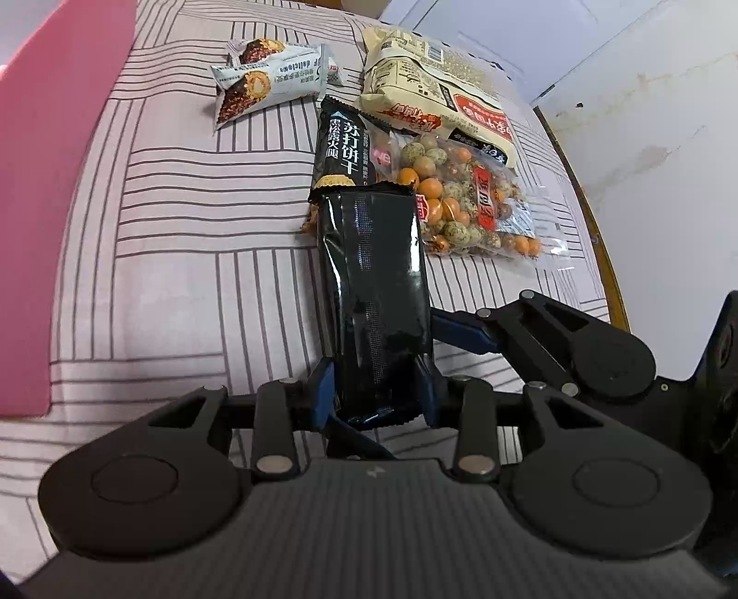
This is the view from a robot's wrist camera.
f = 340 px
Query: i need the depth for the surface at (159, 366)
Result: ~141 millimetres
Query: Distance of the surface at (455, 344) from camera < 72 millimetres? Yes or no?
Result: no
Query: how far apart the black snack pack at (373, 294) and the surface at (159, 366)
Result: ~110 millimetres
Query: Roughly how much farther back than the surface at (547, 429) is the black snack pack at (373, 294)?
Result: ~84 millimetres
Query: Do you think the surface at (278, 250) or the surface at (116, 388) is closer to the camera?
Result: the surface at (116, 388)
